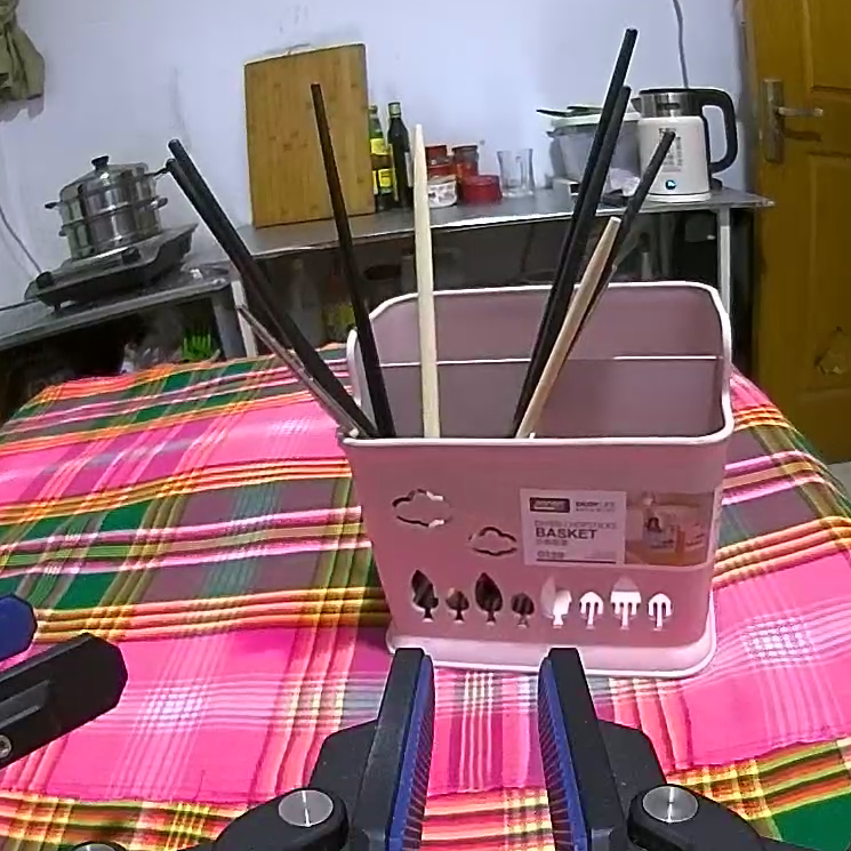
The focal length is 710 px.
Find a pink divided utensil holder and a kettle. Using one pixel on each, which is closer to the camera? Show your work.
Pink divided utensil holder: at (576, 535), depth ≈ 25.7 cm
Kettle: at (677, 112), depth ≈ 119.4 cm
Compare the depths: 25.7 < 119.4
Answer: pink divided utensil holder
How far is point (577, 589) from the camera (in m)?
0.271
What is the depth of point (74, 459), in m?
0.551
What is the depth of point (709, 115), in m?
1.223
